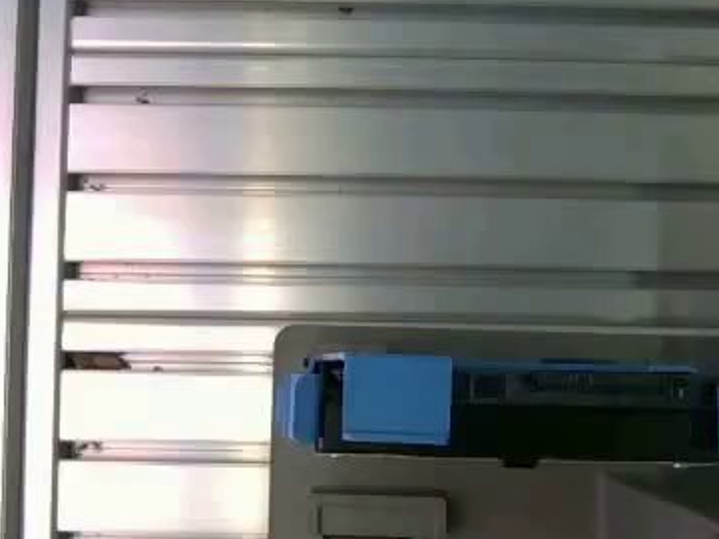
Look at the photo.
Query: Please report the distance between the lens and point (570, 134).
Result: 360 millimeters.
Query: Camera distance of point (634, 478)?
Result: 332 millimeters.
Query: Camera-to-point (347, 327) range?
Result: 343 millimeters.
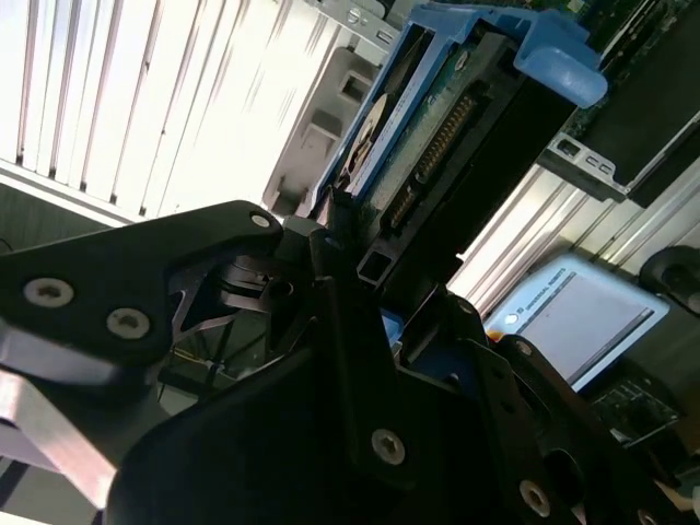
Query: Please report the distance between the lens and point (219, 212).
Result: 104 millimeters.
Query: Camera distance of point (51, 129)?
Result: 531 millimeters.
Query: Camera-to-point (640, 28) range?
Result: 439 millimeters.
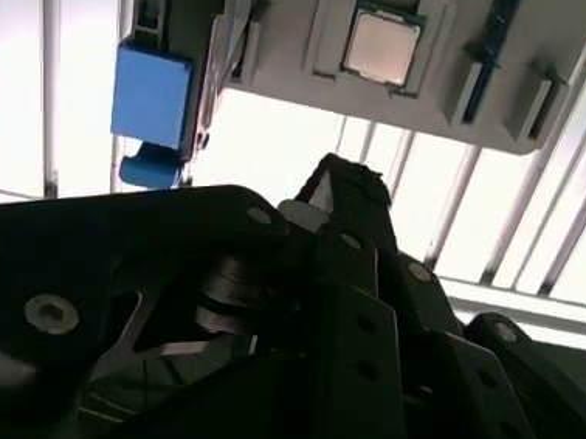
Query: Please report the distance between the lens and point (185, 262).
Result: 101 millimeters.
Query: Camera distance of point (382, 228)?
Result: 141 millimeters.
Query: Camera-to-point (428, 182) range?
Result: 362 millimeters.
